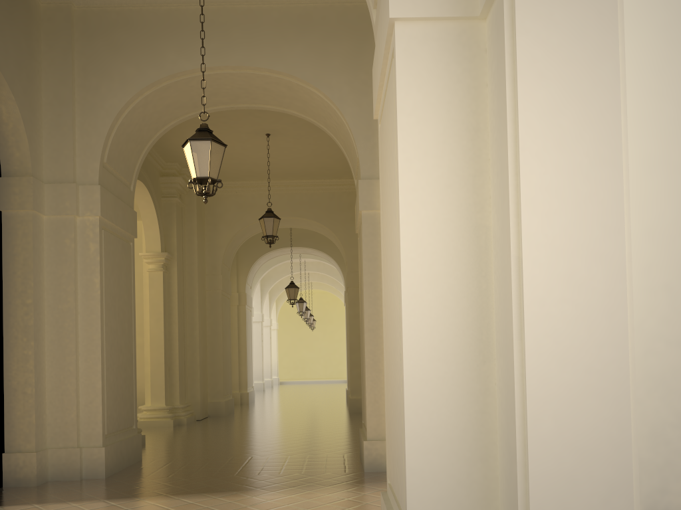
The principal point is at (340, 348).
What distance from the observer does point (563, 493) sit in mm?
3062

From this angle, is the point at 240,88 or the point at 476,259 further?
the point at 240,88

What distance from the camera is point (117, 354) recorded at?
8.54 meters

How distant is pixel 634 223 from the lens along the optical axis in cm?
491

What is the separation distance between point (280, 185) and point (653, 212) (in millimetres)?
12766

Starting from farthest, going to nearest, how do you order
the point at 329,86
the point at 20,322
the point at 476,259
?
the point at 329,86
the point at 20,322
the point at 476,259

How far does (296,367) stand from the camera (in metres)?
43.1

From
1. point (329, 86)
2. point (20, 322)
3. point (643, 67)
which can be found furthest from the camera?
point (329, 86)

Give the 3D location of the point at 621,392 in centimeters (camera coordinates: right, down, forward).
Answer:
(148, 23, 307)

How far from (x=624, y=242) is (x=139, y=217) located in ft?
65.1

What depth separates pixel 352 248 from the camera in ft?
54.2

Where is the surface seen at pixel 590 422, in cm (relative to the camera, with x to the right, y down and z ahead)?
(132, 39, 307)

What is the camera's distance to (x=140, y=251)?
68.8ft

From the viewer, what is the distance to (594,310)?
10.1ft

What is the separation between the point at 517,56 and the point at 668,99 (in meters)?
2.64

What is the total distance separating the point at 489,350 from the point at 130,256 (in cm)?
724

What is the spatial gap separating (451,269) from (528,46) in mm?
1251

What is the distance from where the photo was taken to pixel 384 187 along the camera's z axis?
448 cm

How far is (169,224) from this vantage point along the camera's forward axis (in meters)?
14.7

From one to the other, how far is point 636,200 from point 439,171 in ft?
7.81

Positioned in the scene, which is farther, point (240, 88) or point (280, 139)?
point (280, 139)

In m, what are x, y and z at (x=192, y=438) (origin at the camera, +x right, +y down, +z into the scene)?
(-2.99, 1.84, 11.78)

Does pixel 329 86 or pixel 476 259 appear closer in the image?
pixel 476 259
